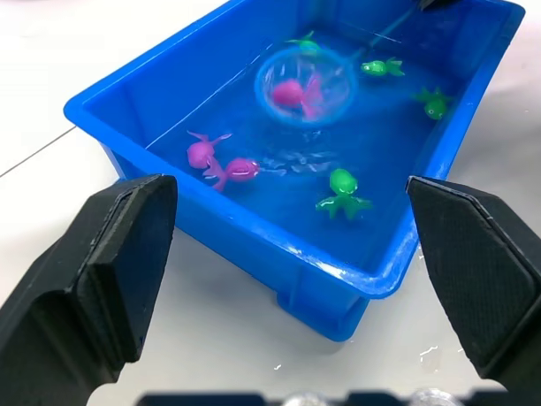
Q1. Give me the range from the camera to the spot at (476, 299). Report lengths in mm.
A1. 69 mm

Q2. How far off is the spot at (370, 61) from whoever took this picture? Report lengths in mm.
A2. 312 mm

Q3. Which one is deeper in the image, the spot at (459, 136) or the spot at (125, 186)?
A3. the spot at (459, 136)

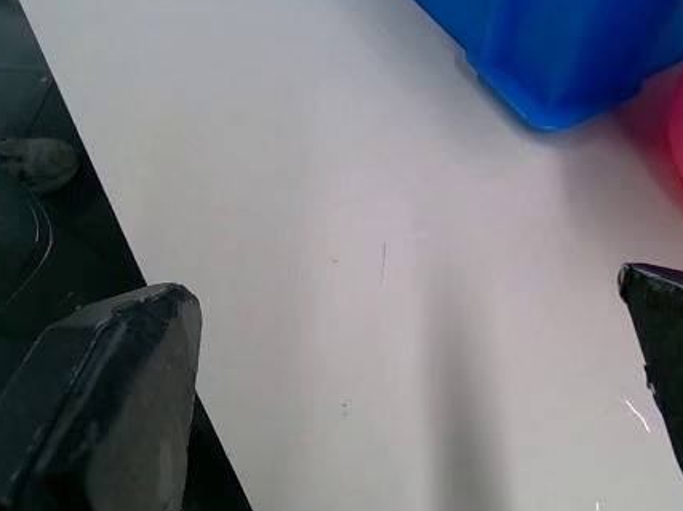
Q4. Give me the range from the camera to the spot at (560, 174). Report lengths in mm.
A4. 221 mm

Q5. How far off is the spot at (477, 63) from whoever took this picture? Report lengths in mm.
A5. 246 mm

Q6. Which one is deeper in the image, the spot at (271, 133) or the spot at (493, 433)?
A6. the spot at (271, 133)

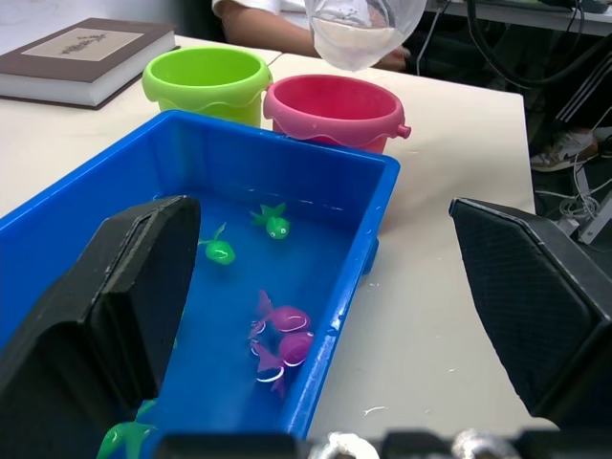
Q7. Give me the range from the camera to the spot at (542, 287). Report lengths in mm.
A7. 64 mm

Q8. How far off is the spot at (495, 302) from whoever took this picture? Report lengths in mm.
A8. 79 mm

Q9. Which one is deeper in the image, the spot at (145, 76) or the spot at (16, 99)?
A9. the spot at (16, 99)

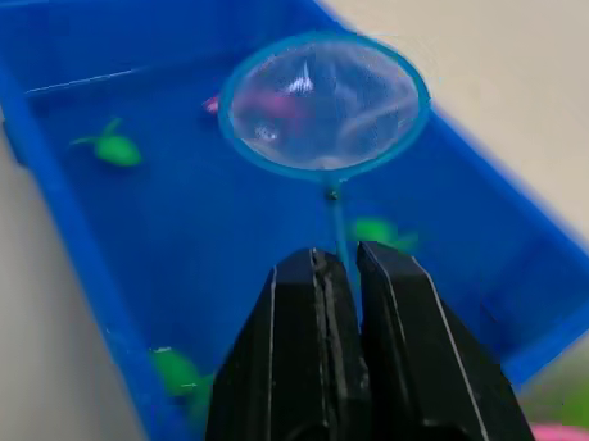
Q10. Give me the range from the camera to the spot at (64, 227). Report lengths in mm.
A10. 198 mm

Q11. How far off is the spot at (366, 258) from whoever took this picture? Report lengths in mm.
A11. 83 mm

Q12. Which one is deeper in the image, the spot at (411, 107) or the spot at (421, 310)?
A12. the spot at (411, 107)

